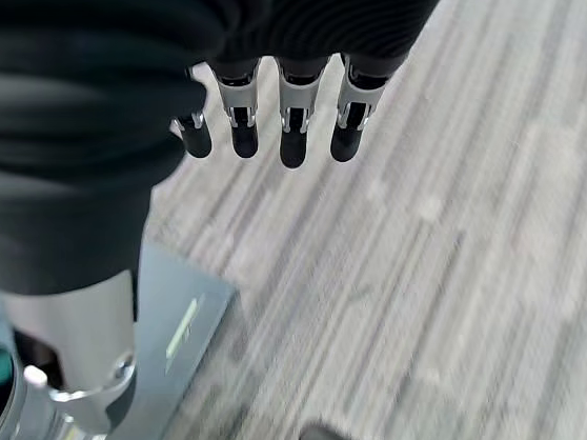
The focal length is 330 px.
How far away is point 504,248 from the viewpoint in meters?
0.61

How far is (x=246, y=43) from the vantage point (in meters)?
0.08

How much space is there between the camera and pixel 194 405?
1.958 ft

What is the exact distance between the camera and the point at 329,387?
571mm

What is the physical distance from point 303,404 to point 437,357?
23.8 cm

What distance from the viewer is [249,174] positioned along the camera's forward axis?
0.77 meters

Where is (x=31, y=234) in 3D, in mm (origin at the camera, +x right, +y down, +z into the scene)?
(-41, 2, 49)

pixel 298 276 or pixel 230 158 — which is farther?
pixel 230 158

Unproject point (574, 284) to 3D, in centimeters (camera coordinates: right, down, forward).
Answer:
(45.9, 10.7, 57.7)

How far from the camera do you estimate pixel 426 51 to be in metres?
0.80

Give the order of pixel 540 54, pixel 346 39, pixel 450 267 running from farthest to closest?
pixel 540 54 → pixel 450 267 → pixel 346 39

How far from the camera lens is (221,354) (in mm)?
624

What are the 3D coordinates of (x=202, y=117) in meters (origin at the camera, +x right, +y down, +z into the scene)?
(-0.039, -0.044, 0.141)

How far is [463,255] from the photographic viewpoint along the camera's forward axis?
61.9cm

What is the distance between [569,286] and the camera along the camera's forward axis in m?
0.58

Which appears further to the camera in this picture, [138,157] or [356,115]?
[356,115]

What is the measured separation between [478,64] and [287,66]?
786mm

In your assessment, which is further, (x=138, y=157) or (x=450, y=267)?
(x=450, y=267)

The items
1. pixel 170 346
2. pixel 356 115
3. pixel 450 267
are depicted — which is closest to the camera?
pixel 356 115

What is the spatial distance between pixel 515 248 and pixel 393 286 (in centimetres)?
21.5

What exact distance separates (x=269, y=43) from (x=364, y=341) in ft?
1.91

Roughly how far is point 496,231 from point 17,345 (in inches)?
27.56

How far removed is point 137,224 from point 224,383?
24.62 inches
